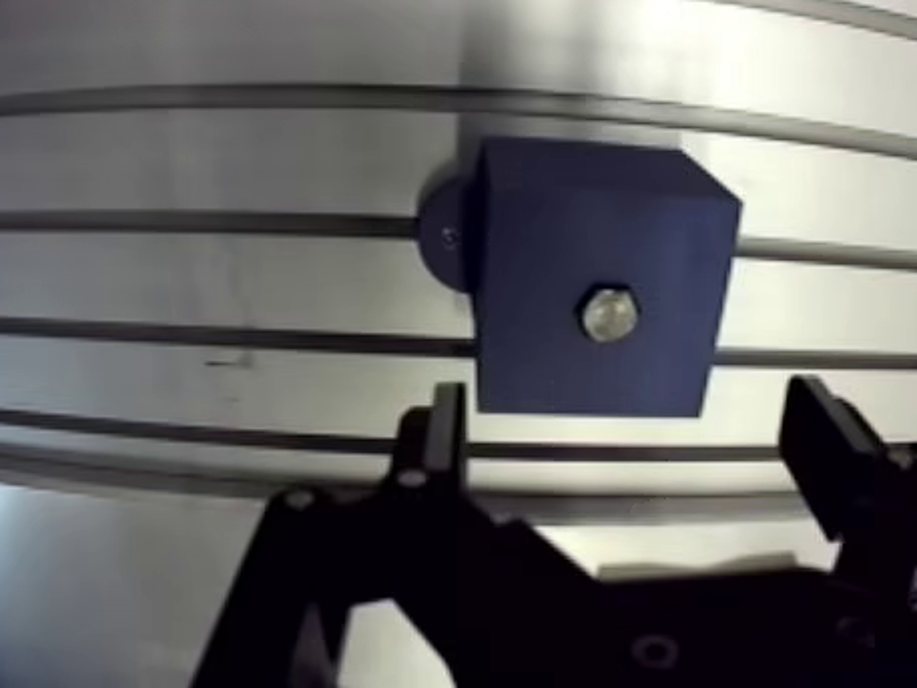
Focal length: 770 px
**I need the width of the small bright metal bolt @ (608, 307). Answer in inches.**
My estimate is 0.7 in.

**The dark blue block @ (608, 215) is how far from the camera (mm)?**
219 mm, roughly.

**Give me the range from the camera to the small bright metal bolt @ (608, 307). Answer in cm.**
The camera is 22.8 cm from the small bright metal bolt @ (608, 307).

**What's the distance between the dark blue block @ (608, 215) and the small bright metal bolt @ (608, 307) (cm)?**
Looks like 2.8 cm.

